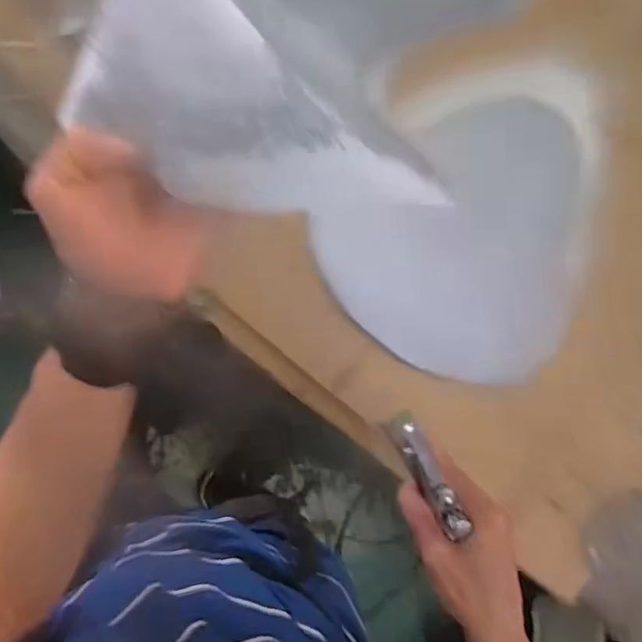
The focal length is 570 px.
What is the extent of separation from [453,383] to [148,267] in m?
0.564

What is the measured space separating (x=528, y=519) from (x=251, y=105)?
686 millimetres

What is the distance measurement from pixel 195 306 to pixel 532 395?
17.27 inches

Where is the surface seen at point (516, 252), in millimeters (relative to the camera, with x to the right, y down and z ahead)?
(232, -84, 709)

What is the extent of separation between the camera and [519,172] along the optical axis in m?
0.682

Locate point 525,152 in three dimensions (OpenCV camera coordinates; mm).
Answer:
(232, -195, 673)

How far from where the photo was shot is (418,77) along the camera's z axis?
0.719 meters

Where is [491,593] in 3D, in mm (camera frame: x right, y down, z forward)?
(123, 198, 437)

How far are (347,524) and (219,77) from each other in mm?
1420

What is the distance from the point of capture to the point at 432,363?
0.799 metres

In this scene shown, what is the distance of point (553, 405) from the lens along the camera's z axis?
2.454ft

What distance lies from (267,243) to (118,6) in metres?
0.573

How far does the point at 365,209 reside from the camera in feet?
2.501

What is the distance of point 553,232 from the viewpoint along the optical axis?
0.685m

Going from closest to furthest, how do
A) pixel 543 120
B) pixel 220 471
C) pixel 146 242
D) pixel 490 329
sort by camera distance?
pixel 146 242, pixel 543 120, pixel 490 329, pixel 220 471

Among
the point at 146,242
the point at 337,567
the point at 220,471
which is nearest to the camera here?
the point at 146,242

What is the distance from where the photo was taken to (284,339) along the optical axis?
2.845 feet

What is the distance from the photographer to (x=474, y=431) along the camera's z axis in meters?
0.782

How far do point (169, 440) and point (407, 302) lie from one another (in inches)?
33.98

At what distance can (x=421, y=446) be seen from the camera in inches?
18.68

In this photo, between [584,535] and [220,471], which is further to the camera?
[220,471]

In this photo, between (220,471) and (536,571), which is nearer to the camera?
(536,571)
